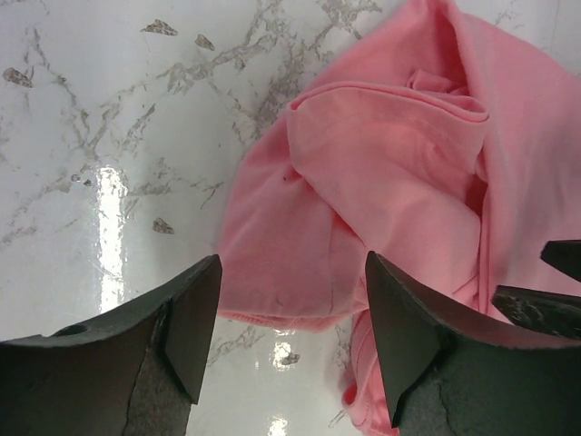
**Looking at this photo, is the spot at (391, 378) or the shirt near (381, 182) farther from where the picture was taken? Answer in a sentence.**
In this photo, of the spot at (391, 378) and the shirt near (381, 182), the more distant one is the shirt near (381, 182).

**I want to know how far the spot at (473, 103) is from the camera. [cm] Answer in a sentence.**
The distance from the camera to the spot at (473, 103) comes out to 17.0 centimeters.

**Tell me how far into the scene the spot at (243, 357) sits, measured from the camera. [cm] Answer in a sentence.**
The estimated depth of the spot at (243, 357) from the camera is 19.6 centimeters.

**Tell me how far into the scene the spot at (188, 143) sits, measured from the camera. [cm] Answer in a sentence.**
The spot at (188, 143) appears at a camera distance of 17.1 centimeters.

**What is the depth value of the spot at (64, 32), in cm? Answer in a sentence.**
The spot at (64, 32) has a depth from the camera of 14.9 centimeters.

